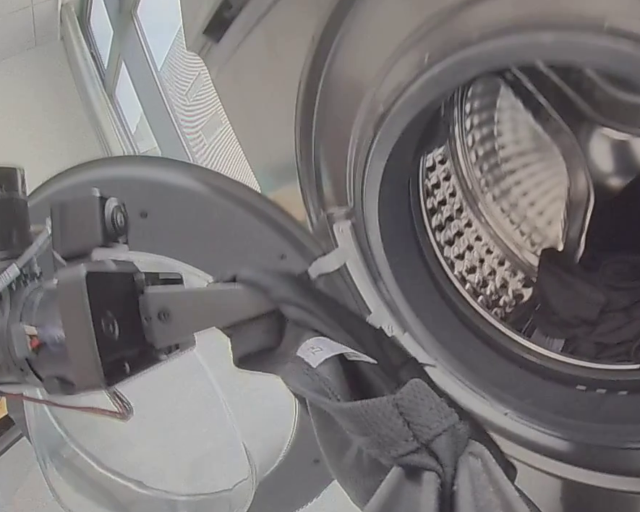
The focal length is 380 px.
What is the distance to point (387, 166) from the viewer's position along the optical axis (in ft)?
0.886

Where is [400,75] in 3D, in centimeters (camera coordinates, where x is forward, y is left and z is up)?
(21.7, -4.6, 11.3)

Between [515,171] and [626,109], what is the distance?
17.3 cm

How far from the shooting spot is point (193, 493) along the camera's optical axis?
412mm

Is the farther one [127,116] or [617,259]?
[127,116]

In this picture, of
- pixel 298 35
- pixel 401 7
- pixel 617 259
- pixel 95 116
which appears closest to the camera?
pixel 401 7

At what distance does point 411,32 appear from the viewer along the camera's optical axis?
0.195 meters

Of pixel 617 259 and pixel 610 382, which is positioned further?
pixel 617 259

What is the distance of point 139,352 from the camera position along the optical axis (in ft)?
0.584

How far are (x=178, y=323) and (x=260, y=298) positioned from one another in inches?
1.63

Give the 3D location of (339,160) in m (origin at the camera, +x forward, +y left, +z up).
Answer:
(0.304, -0.014, 0.078)

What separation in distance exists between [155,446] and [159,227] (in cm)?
23.6

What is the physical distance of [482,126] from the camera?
47.5 cm

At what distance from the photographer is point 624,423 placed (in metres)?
0.215

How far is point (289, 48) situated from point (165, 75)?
2399 mm

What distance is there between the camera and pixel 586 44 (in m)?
0.124

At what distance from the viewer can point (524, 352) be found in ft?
1.096

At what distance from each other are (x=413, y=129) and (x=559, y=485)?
38.3cm

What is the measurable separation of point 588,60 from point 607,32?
0.052ft

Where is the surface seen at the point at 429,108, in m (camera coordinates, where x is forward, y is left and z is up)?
(0.218, -0.065, 0.093)

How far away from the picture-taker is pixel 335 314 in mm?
165

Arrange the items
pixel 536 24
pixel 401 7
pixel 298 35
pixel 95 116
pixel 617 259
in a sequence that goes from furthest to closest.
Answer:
pixel 95 116
pixel 617 259
pixel 298 35
pixel 401 7
pixel 536 24

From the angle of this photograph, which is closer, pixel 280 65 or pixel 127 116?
pixel 280 65
